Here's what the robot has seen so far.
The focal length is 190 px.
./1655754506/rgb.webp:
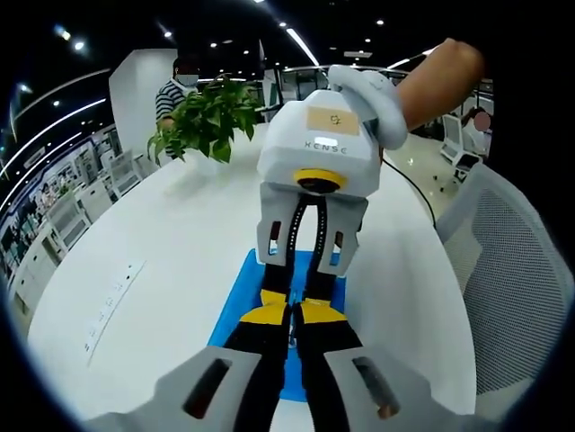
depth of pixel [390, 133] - 8.4 cm
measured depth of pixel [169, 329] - 19.3 cm
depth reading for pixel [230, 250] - 31.9 cm
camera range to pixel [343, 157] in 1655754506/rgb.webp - 7.9 cm
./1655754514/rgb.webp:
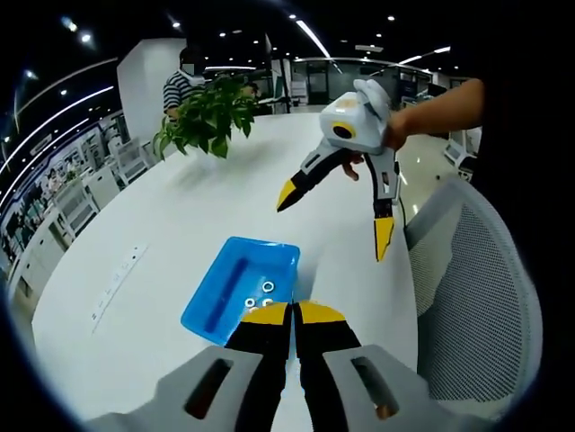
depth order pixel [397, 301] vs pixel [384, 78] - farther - pixel [384, 78]
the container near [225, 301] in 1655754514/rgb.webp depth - 26.4 cm
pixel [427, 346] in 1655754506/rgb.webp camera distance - 14.0 cm
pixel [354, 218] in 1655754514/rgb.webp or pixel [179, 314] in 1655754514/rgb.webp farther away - pixel [354, 218] in 1655754514/rgb.webp
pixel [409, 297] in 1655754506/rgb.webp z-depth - 20.3 cm
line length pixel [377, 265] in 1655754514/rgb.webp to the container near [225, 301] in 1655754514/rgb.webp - 25.6 cm
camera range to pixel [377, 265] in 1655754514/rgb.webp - 29.4 cm
